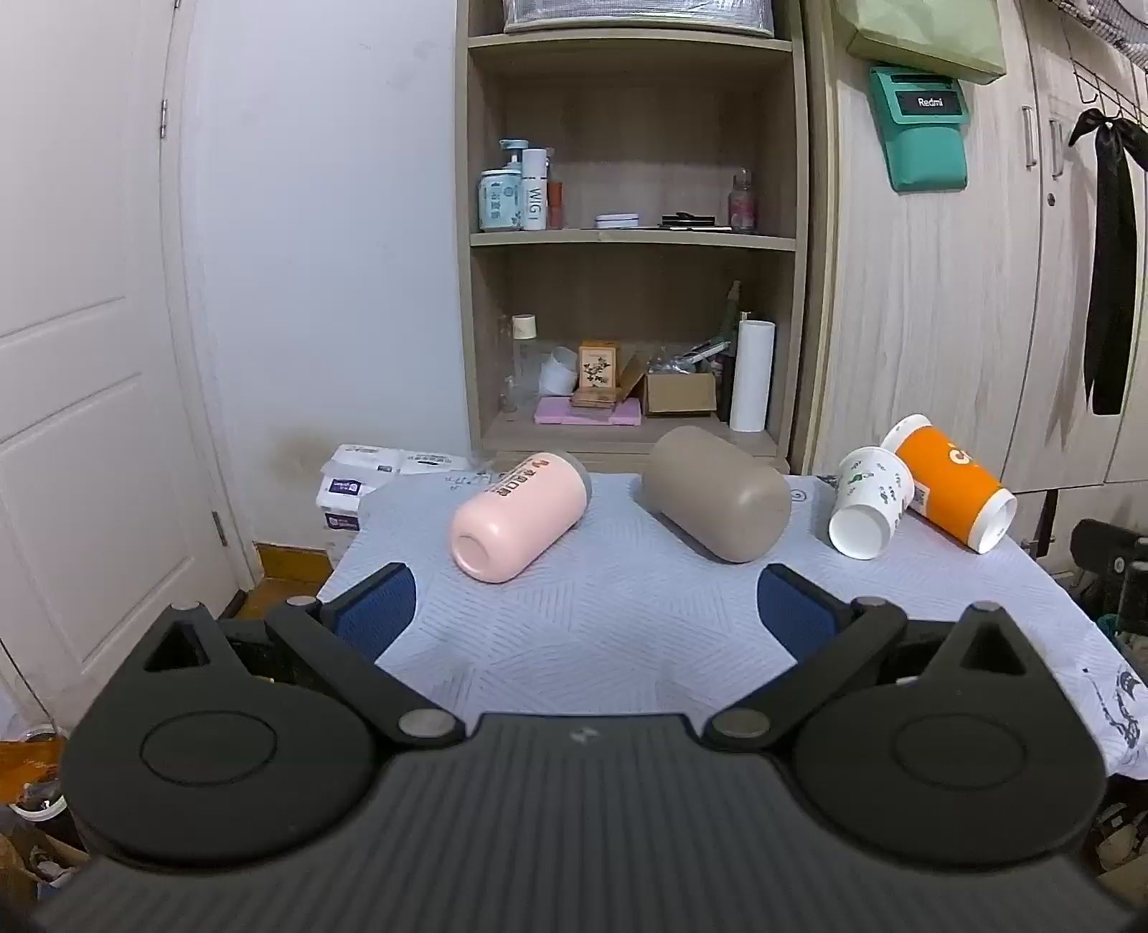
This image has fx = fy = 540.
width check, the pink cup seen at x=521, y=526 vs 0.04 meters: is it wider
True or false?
true
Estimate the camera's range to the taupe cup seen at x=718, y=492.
~0.36 meters
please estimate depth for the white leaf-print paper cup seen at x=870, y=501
~0.36 meters
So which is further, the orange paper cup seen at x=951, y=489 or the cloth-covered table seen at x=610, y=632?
the orange paper cup
